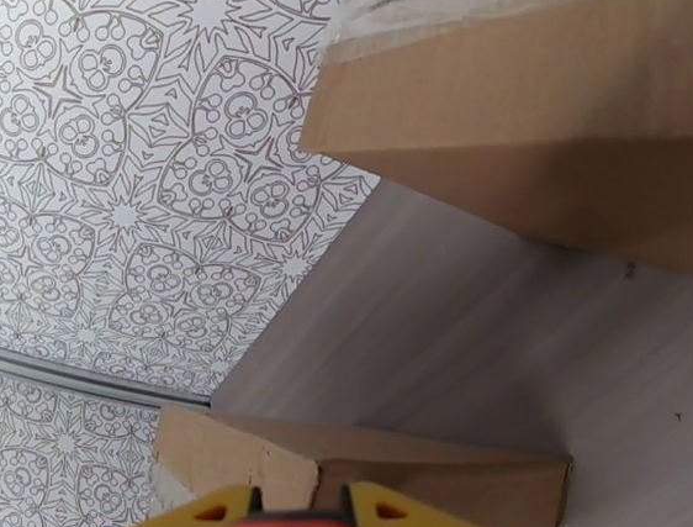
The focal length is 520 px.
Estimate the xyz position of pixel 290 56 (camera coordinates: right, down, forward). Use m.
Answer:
(-0.046, -0.176, 0.415)

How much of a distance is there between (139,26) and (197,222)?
229 mm

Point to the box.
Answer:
(361, 475)

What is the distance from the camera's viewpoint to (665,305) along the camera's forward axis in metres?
0.222

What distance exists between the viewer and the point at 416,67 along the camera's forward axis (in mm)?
171

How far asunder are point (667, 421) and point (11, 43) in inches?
21.40

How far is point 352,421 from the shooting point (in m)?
0.438

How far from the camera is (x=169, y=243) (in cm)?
55.4

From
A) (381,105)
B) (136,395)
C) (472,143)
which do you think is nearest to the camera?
(472,143)

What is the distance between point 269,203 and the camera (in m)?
0.534

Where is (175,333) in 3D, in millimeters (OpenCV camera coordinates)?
(-232, 97, 677)

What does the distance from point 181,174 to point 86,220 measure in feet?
0.419

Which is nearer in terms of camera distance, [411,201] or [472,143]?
[472,143]

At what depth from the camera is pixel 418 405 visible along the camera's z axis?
37.1cm

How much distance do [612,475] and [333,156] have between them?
0.696ft

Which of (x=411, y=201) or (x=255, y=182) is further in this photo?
(x=255, y=182)

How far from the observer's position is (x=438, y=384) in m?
0.358

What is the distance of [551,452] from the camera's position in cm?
25.9
